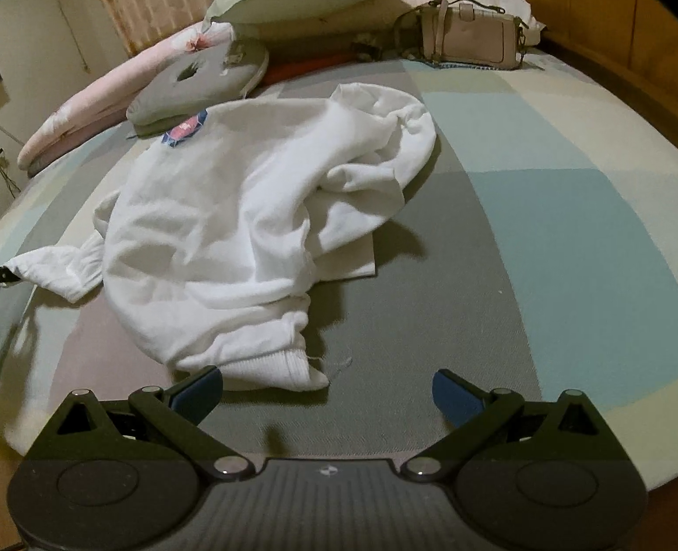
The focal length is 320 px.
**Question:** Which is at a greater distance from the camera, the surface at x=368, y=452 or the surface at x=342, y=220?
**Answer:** The surface at x=342, y=220

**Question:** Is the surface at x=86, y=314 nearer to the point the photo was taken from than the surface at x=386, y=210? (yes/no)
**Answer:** No

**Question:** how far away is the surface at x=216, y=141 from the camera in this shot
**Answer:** 22.6 centimetres

